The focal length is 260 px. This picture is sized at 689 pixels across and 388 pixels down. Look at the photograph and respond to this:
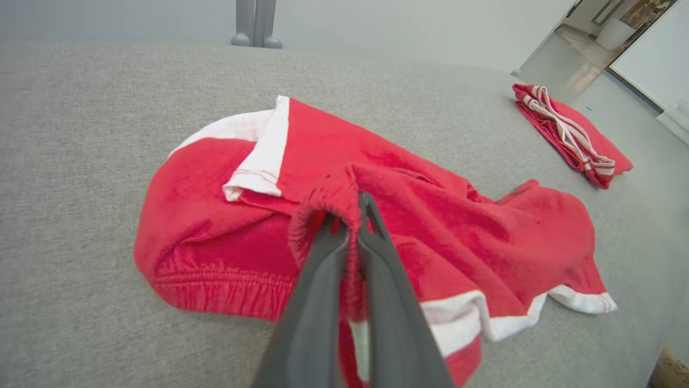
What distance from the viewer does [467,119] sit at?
1.086 feet

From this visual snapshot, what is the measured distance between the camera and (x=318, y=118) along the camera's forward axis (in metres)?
0.21

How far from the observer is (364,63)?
35.1cm

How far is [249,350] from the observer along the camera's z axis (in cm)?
12.8

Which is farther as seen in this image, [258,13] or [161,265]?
[258,13]

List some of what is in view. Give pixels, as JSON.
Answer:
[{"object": "elastic waistband", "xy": [323, 199]}]

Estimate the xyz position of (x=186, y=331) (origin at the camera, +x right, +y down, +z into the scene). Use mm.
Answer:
(-77, 72, 124)

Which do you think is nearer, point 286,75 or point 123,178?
point 123,178

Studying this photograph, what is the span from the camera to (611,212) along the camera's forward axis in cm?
32.9

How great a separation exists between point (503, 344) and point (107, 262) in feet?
0.81

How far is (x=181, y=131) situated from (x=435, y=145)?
0.750 ft

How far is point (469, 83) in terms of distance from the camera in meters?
0.42

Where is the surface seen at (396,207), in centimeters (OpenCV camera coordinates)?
(3.1, 1.4, 15.5)

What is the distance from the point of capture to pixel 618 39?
2.98 metres

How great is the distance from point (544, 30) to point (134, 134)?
121.4cm

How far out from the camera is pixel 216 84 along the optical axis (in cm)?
23.1

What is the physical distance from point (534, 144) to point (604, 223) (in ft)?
0.42

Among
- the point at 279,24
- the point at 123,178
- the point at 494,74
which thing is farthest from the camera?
the point at 279,24
